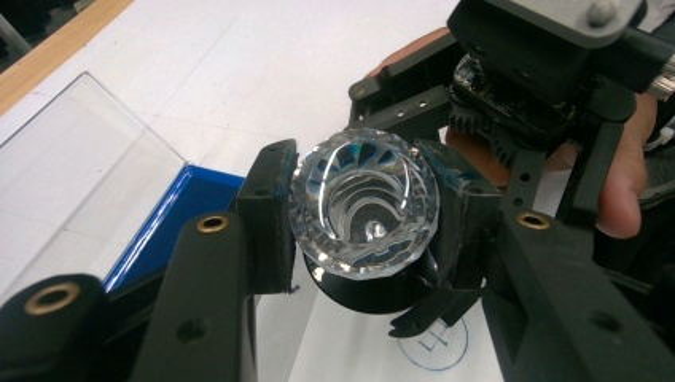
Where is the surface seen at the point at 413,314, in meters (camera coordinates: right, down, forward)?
(0.026, 0.043, 0.121)

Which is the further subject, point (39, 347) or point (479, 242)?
point (479, 242)

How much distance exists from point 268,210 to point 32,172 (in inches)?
7.09

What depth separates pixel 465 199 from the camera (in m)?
0.079

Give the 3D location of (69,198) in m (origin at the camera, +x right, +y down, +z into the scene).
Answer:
(-0.208, 0.005, 0.265)

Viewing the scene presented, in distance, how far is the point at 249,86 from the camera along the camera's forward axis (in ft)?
1.068

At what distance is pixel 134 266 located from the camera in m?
0.212

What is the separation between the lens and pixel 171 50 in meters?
0.369

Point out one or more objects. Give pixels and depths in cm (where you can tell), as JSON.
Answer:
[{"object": "clear faceted cup", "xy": [365, 206]}, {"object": "small drawn circle", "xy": [433, 341], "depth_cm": 19.2}]

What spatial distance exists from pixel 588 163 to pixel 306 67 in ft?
0.882

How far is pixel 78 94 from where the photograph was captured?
198mm

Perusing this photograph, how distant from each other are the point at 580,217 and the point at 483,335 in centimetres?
10.2

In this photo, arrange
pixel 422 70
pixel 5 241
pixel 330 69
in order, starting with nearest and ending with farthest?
pixel 422 70 → pixel 5 241 → pixel 330 69

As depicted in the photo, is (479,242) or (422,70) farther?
(422,70)

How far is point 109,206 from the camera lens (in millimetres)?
259

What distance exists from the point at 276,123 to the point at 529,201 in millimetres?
219

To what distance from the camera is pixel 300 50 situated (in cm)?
35.3

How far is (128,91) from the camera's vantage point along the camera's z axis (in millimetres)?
335
